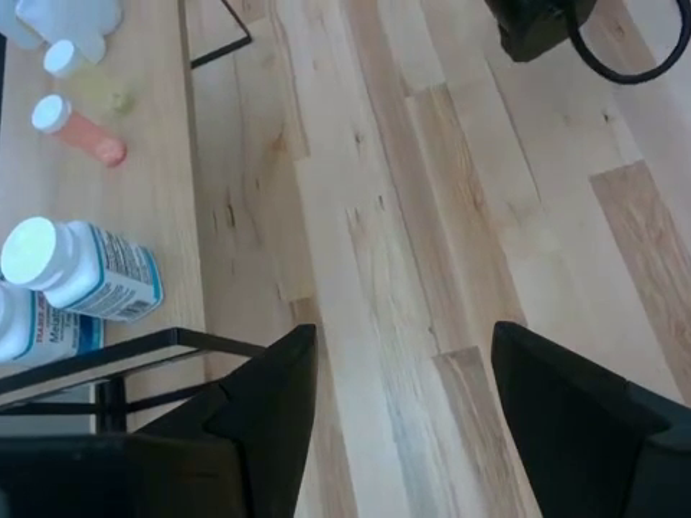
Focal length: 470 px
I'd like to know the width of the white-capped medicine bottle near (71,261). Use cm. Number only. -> 5
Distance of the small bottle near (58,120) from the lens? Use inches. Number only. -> 12
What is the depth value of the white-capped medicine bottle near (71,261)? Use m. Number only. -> 0.26
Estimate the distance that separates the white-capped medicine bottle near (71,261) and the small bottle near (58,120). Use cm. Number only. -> 12
